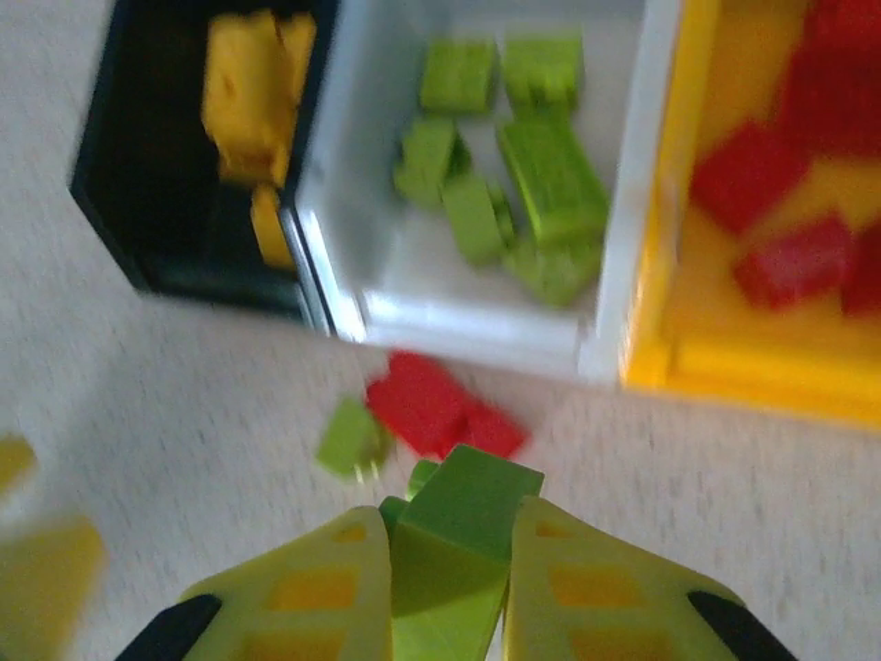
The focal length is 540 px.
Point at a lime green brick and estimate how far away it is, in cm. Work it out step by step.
Pixel: (355, 446)
Endpoints: (340, 475), (371, 413)
Size in the image = √((371 - 340)² + (475 - 413)²) = 69 px
True size ≈ 3.0 cm
Distance = focal length × true size / size in the image = 540 × 3.0 / 69 = 23.5 cm
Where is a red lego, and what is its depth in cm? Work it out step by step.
Pixel: (753, 168)
Endpoints: (719, 147), (775, 204)
Size in the image = √((775 - 719)² + (204 - 147)²) = 80 px
True size ≈ 3.0 cm
Distance = focal length × true size / size in the image = 540 × 3.0 / 80 = 20.2 cm
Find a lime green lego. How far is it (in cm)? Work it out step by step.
Pixel: (460, 68)
Endpoints: (424, 74), (494, 78)
Size in the image = √((494 - 424)² + (78 - 74)²) = 70 px
True size ≈ 3.3 cm
Distance = focal length × true size / size in the image = 540 × 3.3 / 70 = 25.5 cm
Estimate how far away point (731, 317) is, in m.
0.218
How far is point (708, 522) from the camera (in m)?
0.216
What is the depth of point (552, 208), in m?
0.211
